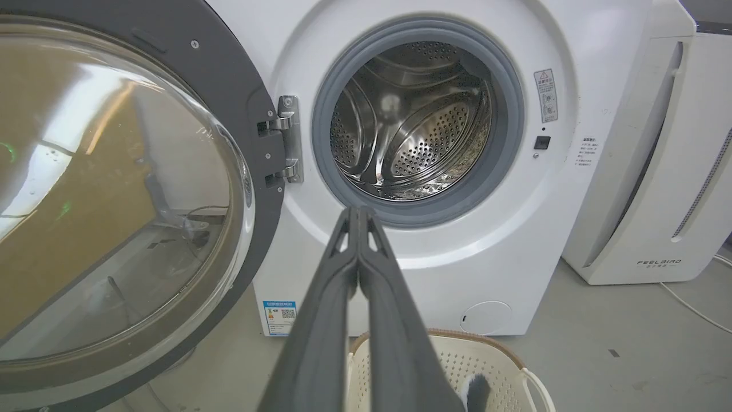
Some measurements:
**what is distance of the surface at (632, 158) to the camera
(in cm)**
66.6cm

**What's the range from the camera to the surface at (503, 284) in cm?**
56.7cm

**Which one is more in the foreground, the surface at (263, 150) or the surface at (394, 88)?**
the surface at (263, 150)

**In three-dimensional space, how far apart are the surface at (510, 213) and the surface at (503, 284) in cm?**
16.0cm

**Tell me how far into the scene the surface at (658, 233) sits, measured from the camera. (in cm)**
71.3cm

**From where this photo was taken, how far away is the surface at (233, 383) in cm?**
57.1cm

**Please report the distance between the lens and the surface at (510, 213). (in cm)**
51.0cm

